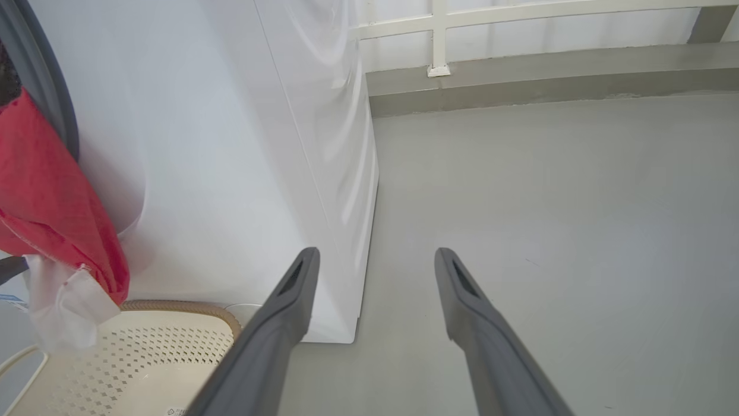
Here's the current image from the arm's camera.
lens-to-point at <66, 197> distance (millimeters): 216
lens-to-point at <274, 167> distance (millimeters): 200
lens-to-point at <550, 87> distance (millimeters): 828
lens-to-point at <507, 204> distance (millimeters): 567
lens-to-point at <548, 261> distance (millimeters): 460
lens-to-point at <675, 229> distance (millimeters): 462
